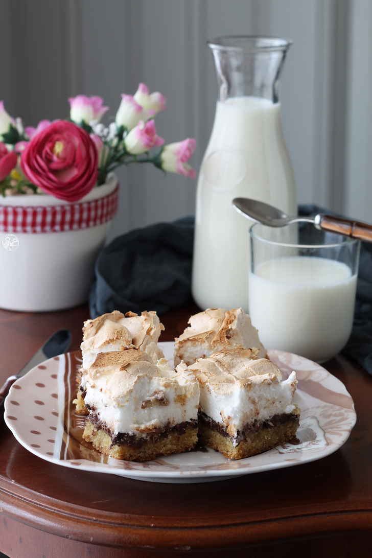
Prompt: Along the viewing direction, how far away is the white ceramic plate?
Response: Approx. 56.2 cm

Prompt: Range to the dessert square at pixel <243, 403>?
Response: Approx. 55.7 cm

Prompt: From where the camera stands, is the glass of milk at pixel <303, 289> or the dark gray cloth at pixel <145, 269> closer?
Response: The glass of milk

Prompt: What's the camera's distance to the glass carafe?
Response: Approx. 77.6 cm

